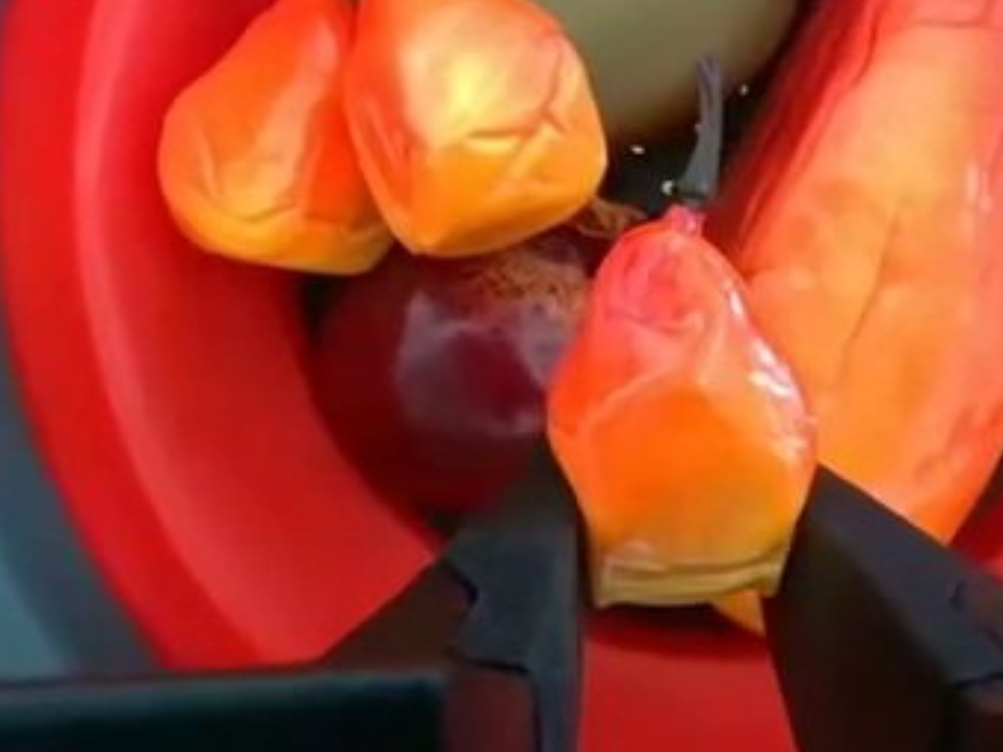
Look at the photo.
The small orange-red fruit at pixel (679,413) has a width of 2.4cm.
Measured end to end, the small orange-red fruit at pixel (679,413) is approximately 3.6cm.
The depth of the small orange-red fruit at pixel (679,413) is 8.9cm.
